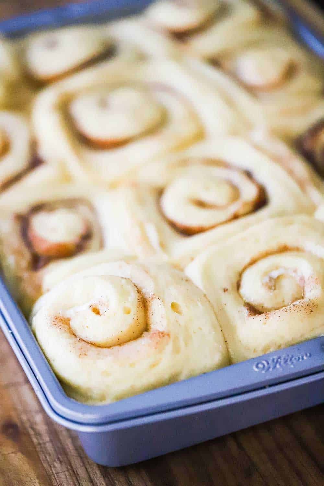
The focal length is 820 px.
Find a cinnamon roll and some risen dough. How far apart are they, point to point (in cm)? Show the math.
Cinnamon roll: pixel (127, 117), depth ≈ 42.0 cm
Risen dough: pixel (126, 331), depth ≈ 32.6 cm
Gap in the image plane ≈ 10.0 cm
Depth gap = 42.0 − 32.6 = 9.4 cm
Distance = √(gap in the image plane² + depth gap²) = √(10.0² + 9.4²) = 13.7 cm
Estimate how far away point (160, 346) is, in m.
0.320
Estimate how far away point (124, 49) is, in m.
0.470
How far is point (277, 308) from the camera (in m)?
0.342
